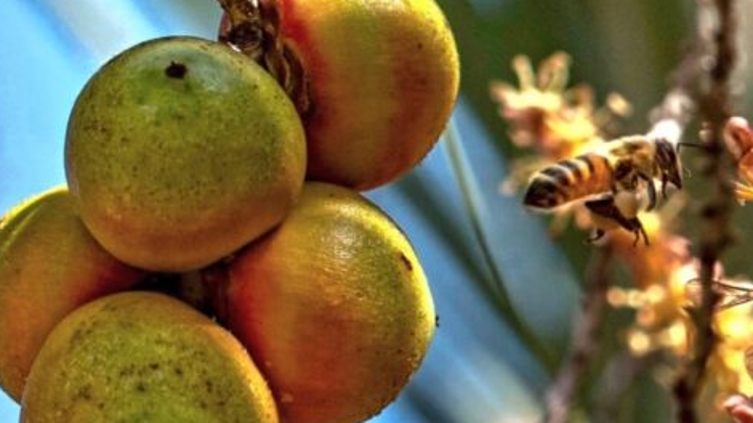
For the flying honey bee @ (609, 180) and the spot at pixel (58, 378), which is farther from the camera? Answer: flying honey bee @ (609, 180)
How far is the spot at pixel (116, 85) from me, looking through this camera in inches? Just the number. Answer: 8.2
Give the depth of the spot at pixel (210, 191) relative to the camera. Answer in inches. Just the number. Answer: 8.2
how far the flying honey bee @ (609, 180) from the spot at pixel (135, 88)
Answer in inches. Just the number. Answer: 2.5
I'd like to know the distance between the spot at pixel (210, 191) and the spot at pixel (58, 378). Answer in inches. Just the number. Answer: 0.7
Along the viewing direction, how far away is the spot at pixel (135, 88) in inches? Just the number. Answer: 8.2
